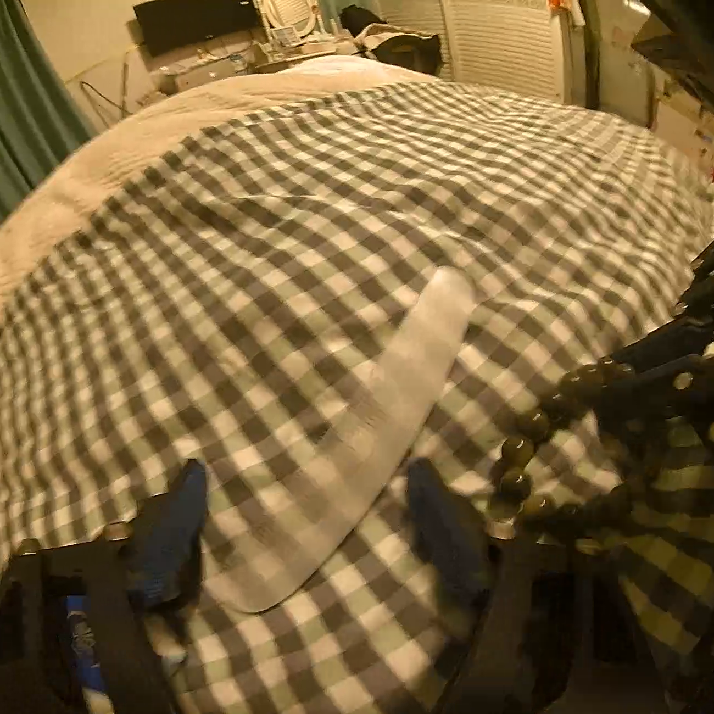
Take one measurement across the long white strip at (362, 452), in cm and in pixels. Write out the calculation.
True size ≈ 2.6 cm
Endpoints: (332, 429), (392, 474)
Size in pixels = sqrt((392 - 332)^2 + (474 - 429)^2) = 75 px
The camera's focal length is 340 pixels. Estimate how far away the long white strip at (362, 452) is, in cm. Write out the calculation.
Distance = focal length * true size / size in pixels = 340 * 2.6 / 75 = 11.8 cm
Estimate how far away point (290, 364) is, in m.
0.132
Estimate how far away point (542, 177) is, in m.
0.155
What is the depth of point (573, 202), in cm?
13.8
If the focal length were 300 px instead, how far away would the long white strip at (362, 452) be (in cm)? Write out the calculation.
Distance = focal length * true size / size in pixels = 300 * 2.6 / 75 = 10.4 cm
